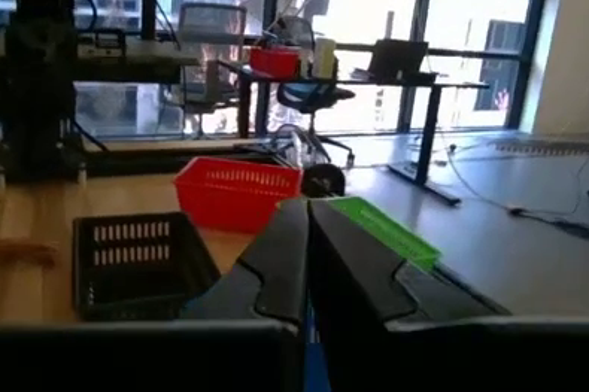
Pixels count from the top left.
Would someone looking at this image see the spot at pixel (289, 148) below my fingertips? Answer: No.
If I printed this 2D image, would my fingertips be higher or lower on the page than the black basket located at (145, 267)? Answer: In the 2D image, the fingertips appear higher than the black basket located at (145, 267).
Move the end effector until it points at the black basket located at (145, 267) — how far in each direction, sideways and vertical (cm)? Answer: 13.6 cm to the left and 24.8 cm down, then it's aligned.
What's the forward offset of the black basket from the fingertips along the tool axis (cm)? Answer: Looks like 32.2 cm.
